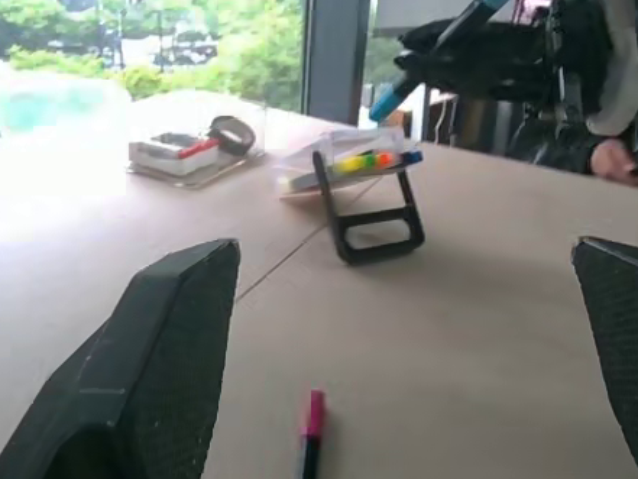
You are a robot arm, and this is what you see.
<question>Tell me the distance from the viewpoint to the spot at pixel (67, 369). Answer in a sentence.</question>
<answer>The distance from the camera to the spot at pixel (67, 369) is 0.066 meters.</answer>
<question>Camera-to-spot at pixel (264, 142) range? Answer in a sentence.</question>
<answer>The spot at pixel (264, 142) appears at a camera distance of 0.699 meters.</answer>
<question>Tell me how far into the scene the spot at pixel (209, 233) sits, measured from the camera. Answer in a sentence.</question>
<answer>The spot at pixel (209, 233) is at a depth of 0.493 meters.</answer>
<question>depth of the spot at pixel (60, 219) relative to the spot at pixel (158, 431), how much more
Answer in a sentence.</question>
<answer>Depth-wise, the spot at pixel (60, 219) exceeds the spot at pixel (158, 431) by 0.428 meters.</answer>
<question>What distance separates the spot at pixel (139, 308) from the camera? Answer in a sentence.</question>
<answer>In this image, the depth of the spot at pixel (139, 308) is roughly 0.073 meters.</answer>
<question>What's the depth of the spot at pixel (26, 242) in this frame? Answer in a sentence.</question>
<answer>The spot at pixel (26, 242) is at a depth of 0.454 meters.</answer>
